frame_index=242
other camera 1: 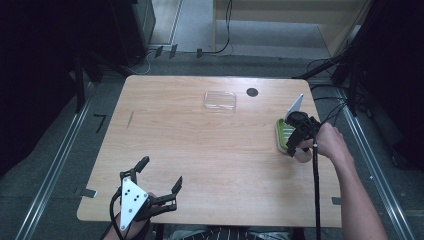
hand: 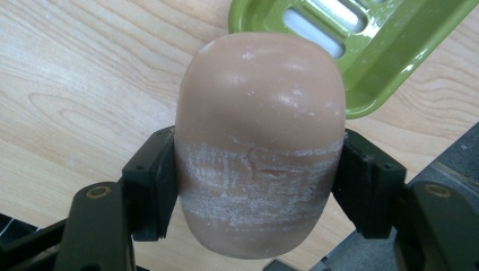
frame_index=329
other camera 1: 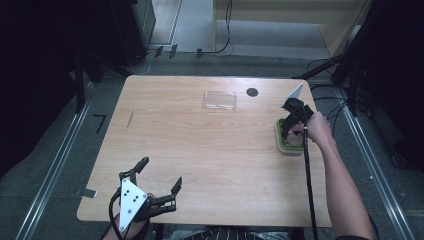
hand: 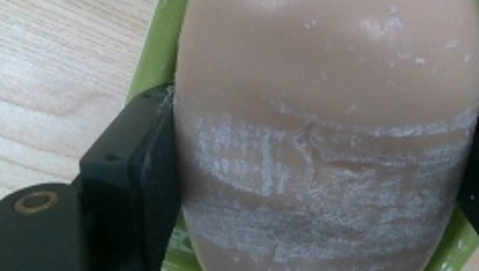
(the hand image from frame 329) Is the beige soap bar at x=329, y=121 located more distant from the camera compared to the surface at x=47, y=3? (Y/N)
N
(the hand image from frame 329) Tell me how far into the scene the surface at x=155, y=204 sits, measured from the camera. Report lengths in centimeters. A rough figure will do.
8 centimeters
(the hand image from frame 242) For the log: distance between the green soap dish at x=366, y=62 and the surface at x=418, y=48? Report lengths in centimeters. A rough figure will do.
3 centimeters
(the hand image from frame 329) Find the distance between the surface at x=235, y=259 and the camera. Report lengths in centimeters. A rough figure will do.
8 centimeters
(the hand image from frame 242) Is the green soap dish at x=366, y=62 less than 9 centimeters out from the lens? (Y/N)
N
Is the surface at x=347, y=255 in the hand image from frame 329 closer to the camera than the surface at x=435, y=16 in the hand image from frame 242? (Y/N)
Y
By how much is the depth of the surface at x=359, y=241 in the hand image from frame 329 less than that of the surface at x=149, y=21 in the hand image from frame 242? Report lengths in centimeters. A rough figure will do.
7 centimeters
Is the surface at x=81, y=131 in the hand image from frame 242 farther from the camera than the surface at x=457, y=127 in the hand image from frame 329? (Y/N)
Y
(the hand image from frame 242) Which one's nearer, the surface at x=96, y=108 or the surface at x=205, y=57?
the surface at x=205, y=57
